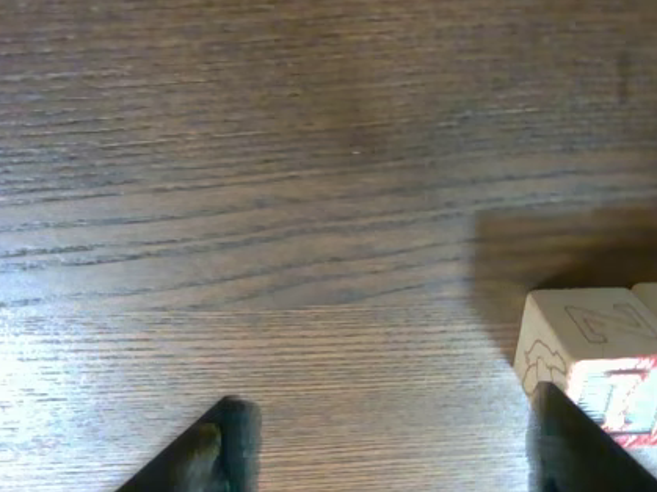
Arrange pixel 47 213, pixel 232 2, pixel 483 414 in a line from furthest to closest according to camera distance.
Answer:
pixel 483 414
pixel 47 213
pixel 232 2

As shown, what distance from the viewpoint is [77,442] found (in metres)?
0.162

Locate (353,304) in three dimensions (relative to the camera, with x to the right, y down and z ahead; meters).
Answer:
(0.007, 0.016, 0.140)

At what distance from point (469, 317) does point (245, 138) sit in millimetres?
78

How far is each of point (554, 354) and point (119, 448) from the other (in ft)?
0.433

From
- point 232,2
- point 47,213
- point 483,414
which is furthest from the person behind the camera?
point 483,414

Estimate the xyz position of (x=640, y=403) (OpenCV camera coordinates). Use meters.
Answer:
(0.077, 0.039, 0.118)

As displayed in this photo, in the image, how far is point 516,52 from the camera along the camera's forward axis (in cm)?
11.0

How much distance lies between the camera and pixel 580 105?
116 millimetres

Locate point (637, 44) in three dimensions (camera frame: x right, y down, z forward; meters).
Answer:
(0.071, -0.046, 0.109)

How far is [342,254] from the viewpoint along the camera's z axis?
0.133 meters

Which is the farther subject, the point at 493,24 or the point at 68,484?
the point at 68,484

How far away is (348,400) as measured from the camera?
156 mm

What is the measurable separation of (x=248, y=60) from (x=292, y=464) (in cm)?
12.5

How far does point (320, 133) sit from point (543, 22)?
0.055m

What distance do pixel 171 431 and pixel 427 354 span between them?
0.082 metres

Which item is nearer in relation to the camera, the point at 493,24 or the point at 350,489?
the point at 493,24

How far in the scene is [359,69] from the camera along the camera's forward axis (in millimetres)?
113

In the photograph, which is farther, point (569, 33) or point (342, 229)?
point (342, 229)

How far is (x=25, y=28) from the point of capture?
0.109 metres

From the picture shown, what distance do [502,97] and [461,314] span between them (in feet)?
0.197

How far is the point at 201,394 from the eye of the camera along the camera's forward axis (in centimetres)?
15.4

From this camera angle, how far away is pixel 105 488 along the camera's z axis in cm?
17.1
